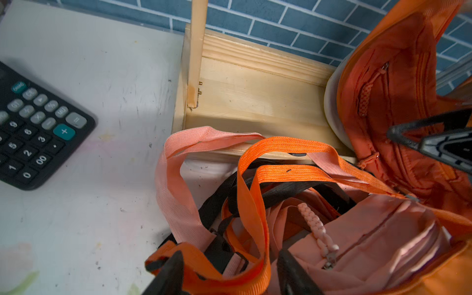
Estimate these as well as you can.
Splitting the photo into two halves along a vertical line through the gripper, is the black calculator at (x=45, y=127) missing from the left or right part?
right
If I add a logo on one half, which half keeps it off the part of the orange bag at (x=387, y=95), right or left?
left
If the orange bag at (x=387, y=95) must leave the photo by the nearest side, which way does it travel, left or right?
right
